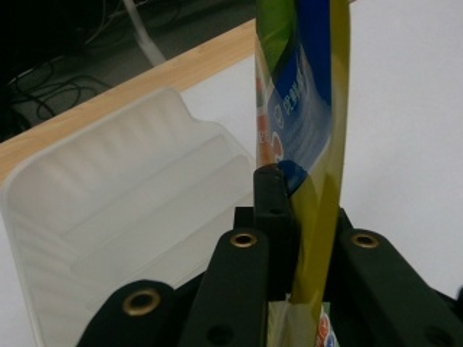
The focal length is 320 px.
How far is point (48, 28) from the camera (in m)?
1.466
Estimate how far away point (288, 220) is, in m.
0.080
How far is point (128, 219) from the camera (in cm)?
24.6
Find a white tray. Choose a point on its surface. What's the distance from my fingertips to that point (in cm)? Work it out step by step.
Where the fingertips would meet: at (281, 194), depth ≈ 11.4 cm
White tray: at (117, 204), depth ≈ 24.5 cm
Ahead = object depth - fingertip depth = 24.5 - 11.4 = 13.1 cm
Right of the fingertips ≈ -11.7 cm
Down from the fingertips ≈ 1.7 cm
Straight-line distance = √(ahead² + right² + down²) = √(13.1² + (-11.7)² + 1.7²) = 17.6 cm
